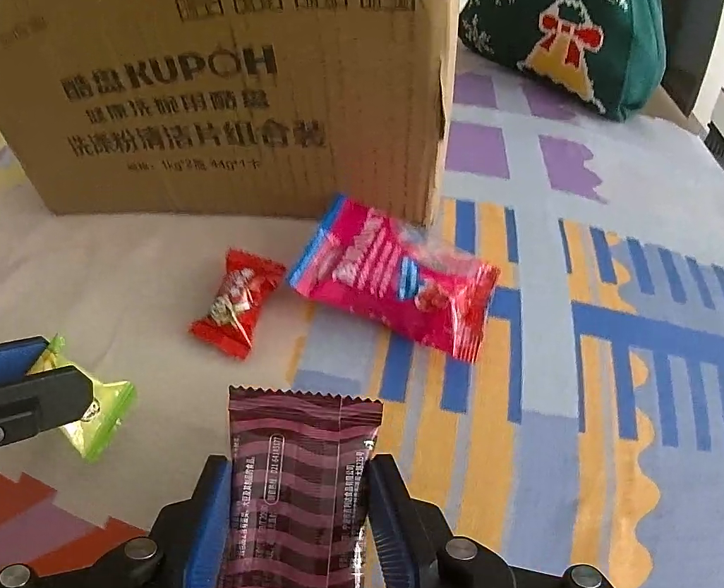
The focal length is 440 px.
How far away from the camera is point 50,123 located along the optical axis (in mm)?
164

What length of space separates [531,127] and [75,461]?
0.325 meters

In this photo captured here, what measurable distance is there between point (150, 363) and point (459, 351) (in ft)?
0.403

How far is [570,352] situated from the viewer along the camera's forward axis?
0.167 m

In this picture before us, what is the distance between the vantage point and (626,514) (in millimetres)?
125

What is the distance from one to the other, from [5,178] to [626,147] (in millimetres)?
496

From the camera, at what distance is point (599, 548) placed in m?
0.119

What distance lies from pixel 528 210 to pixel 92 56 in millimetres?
220

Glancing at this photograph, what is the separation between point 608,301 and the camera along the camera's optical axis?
7.23 inches

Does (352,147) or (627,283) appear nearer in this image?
(352,147)

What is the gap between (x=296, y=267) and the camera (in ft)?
0.519

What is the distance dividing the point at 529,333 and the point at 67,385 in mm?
172

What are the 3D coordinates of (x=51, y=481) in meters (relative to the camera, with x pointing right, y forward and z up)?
(-0.122, 0.129, -0.072)

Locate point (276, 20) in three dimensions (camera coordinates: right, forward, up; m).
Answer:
(-0.025, 0.126, 0.095)

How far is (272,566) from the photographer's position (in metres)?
0.091

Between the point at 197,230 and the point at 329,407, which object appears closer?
the point at 329,407

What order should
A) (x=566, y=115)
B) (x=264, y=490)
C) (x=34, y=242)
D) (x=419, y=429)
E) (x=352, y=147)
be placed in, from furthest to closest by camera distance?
1. (x=566, y=115)
2. (x=34, y=242)
3. (x=352, y=147)
4. (x=419, y=429)
5. (x=264, y=490)

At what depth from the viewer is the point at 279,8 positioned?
122mm

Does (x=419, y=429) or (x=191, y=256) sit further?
(x=191, y=256)

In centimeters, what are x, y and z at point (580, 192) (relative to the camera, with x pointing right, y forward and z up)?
(13.1, 23.1, 6.3)

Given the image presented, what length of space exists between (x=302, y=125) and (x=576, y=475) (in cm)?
16.8

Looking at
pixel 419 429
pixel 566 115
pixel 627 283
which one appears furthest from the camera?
pixel 566 115

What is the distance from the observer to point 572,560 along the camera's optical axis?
11.7cm
